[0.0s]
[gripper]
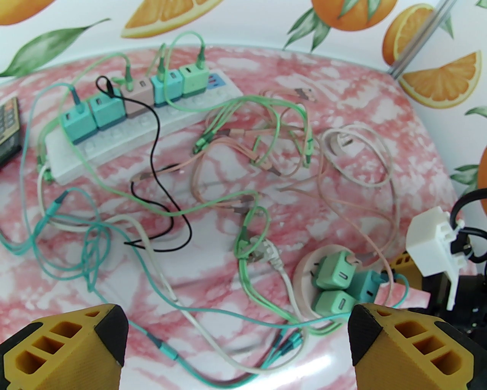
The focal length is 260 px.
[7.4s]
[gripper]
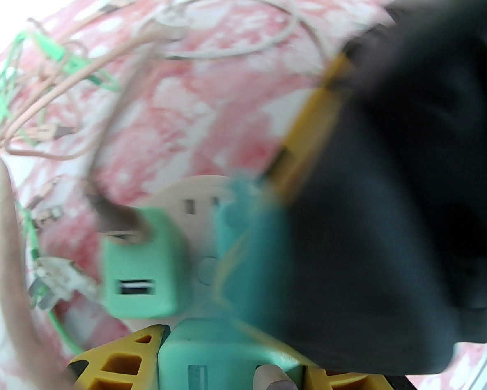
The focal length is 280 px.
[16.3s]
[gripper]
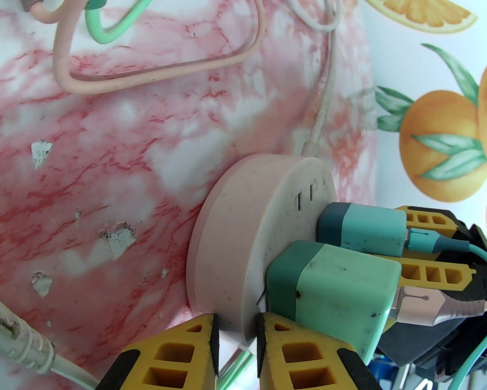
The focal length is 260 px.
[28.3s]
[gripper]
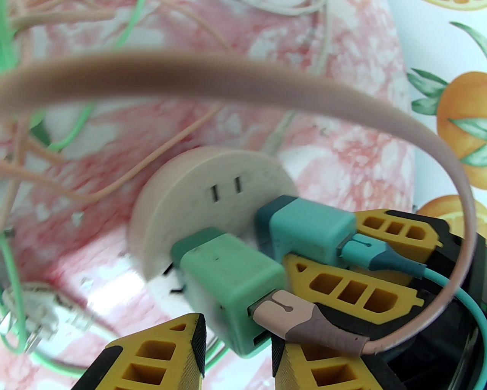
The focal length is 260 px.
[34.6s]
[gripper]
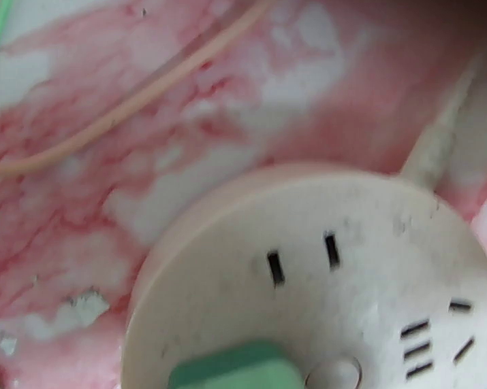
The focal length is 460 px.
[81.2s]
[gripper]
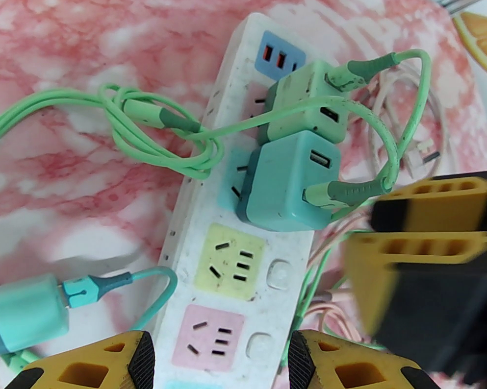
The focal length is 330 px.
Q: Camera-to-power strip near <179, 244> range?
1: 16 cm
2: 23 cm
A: 1
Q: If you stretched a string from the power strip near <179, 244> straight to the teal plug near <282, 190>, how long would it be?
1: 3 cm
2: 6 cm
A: 2
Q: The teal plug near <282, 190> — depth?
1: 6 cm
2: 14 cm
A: 2
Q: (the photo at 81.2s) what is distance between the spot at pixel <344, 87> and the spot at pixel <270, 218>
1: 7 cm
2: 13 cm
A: 1
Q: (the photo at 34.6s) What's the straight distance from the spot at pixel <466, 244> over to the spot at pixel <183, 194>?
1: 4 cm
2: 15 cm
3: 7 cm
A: 3
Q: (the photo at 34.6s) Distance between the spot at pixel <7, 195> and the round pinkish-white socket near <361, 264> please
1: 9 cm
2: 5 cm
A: 1
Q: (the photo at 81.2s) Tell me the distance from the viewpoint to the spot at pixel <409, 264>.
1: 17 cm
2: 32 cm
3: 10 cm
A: 3
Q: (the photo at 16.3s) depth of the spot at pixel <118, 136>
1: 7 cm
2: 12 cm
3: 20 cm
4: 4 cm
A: 1
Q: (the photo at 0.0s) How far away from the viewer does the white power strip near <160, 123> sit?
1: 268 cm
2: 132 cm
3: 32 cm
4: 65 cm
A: 3
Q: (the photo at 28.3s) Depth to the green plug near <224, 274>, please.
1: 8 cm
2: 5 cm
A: 1
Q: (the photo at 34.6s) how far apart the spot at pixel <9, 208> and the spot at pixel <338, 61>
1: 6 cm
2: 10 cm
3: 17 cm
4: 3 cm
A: 2
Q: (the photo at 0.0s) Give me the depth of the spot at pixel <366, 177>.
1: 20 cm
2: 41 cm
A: 2
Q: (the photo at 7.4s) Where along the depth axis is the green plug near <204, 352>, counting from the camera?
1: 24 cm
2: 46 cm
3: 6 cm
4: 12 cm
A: 3
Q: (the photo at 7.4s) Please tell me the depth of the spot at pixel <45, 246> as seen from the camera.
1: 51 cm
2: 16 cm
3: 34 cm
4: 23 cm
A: 2
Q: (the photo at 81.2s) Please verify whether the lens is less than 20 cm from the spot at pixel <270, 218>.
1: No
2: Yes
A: 2
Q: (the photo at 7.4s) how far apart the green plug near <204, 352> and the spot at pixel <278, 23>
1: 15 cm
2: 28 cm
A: 2
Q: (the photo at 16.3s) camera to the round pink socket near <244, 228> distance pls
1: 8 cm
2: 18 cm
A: 1
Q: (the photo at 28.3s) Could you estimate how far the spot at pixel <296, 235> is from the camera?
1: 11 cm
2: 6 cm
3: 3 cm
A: 1
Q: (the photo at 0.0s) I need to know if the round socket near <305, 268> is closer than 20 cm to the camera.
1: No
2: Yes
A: 1
